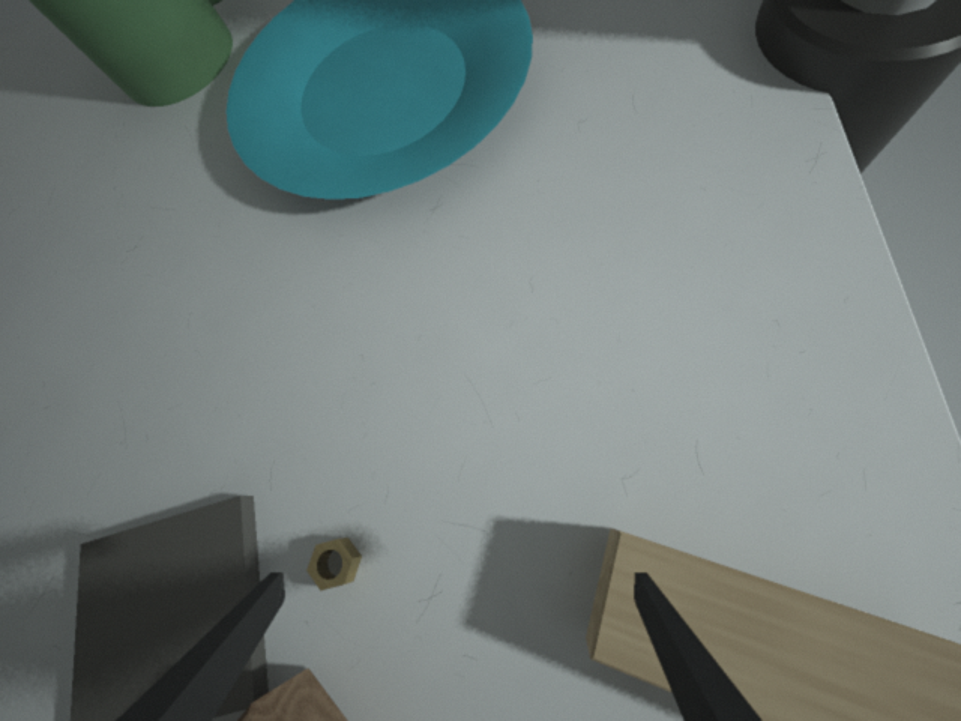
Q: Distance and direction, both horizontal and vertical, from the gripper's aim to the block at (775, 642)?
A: 8.6 centimeters right and 2.3 centimeters down
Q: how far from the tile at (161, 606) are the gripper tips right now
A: 13.6 centimeters
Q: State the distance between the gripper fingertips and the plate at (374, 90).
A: 25.1 centimeters
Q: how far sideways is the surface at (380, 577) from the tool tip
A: 3.3 centimeters left
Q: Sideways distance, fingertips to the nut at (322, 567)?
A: 5.6 centimeters left
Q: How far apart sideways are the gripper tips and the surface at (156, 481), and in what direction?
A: 14.0 centimeters left
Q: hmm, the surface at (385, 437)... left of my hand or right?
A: Left
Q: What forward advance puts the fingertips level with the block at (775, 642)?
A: 1.0 centimeters
